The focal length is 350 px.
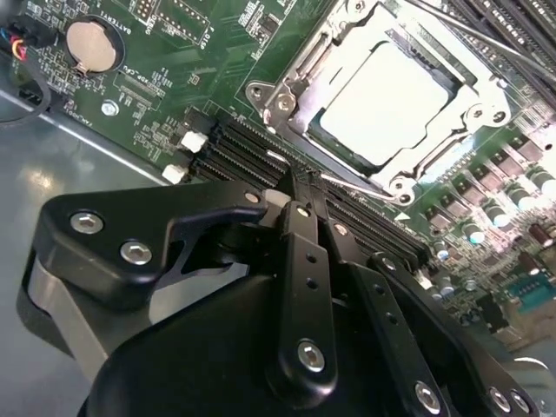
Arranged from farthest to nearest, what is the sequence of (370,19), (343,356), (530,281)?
(530,281) > (370,19) > (343,356)

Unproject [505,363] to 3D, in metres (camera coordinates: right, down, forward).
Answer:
(0.132, 0.091, 0.197)

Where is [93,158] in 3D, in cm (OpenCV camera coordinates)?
(-8.6, -2.3, 16.1)

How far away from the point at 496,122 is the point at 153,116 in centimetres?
15.7

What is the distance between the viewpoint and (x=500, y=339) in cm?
20.7

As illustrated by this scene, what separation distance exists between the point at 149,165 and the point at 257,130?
0.06 m

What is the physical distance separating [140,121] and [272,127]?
6.3cm

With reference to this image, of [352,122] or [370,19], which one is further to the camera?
[352,122]

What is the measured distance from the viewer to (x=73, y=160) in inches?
6.06

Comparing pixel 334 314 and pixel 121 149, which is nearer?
pixel 334 314

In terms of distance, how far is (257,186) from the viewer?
17.6 centimetres

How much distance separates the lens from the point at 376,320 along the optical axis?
8.0 centimetres

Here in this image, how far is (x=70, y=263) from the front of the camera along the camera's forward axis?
0.07m

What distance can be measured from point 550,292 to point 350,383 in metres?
0.20

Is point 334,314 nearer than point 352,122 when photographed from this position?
Yes

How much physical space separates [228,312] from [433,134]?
127 millimetres

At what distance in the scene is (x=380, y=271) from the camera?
11.1 cm

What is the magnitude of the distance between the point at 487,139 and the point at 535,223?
0.211ft

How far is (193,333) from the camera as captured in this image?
6.4cm

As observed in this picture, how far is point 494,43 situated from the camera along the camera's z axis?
0.439ft

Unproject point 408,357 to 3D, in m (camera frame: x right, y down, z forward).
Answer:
(0.028, 0.032, 0.072)

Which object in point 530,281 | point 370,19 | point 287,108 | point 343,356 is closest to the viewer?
point 343,356

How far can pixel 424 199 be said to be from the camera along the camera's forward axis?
0.18 m
